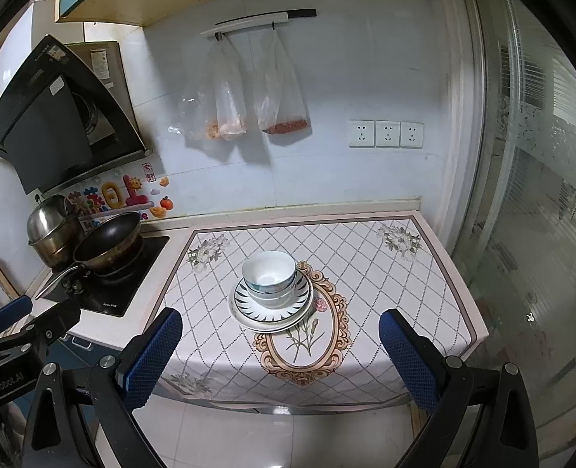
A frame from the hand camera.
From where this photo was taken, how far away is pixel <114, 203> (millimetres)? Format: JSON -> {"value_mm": 851}
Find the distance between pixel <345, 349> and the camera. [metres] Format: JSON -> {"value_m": 0.448}
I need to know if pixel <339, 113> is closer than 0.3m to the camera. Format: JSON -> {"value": false}
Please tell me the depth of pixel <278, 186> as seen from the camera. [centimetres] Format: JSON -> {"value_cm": 81.5}
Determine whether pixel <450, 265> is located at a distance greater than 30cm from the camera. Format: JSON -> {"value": true}
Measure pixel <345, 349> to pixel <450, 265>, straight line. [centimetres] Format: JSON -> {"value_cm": 40.1}
